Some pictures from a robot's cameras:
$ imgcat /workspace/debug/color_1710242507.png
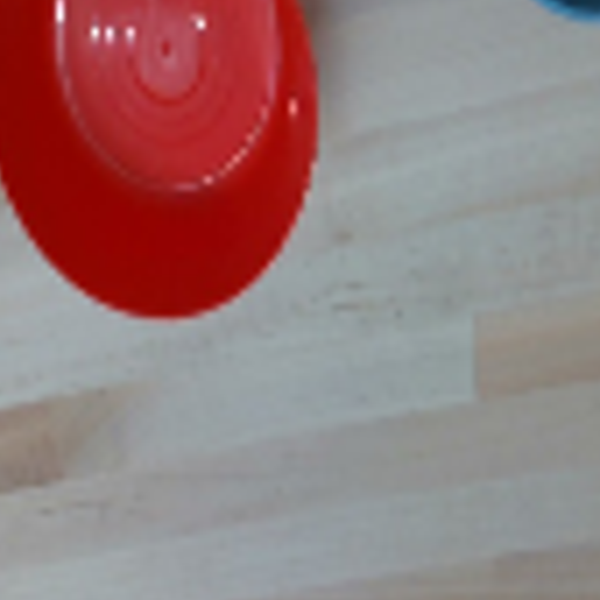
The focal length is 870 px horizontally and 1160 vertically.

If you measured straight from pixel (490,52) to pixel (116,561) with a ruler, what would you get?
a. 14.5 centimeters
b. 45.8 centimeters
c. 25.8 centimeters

c

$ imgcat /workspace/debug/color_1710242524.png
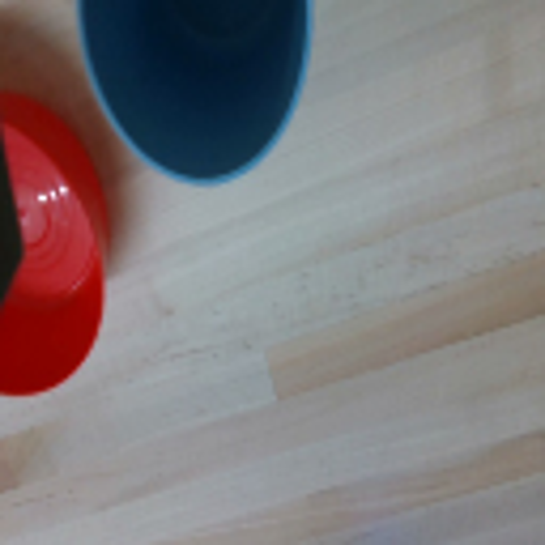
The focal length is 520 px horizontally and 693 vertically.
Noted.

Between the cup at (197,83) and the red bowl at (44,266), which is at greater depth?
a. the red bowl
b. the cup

a

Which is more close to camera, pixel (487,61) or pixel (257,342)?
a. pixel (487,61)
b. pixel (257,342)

a

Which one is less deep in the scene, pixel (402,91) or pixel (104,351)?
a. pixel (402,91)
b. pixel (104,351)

a

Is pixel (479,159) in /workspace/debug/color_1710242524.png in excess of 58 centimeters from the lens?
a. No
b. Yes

a

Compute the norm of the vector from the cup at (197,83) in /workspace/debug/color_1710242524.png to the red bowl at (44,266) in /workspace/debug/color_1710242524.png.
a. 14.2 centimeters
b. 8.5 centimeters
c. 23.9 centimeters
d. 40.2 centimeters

a

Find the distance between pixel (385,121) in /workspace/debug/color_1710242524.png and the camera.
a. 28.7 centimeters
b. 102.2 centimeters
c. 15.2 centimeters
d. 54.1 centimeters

a

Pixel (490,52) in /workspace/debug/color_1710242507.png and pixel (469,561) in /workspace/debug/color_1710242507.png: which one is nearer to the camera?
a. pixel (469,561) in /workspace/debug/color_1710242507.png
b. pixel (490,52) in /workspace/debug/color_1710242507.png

b

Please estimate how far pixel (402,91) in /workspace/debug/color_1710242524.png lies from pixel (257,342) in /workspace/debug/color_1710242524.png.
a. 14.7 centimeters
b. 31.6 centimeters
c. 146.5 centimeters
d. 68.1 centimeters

a

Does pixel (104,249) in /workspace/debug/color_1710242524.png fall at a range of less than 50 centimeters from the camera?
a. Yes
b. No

a

